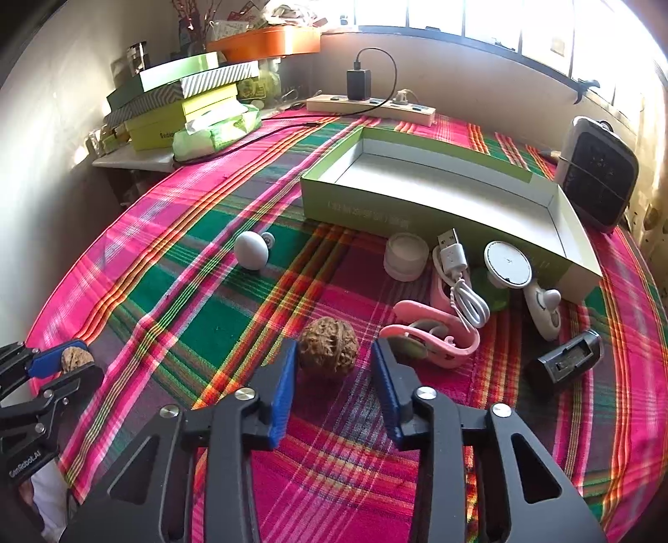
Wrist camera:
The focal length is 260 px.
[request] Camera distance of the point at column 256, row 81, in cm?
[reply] 46.1 cm
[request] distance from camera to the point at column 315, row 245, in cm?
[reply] 18.0 cm
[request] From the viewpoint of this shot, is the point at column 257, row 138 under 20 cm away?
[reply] nope
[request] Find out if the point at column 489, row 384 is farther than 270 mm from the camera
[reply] nope
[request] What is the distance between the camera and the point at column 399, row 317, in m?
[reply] 0.134 m
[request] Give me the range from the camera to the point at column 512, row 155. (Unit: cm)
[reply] 32.3 cm
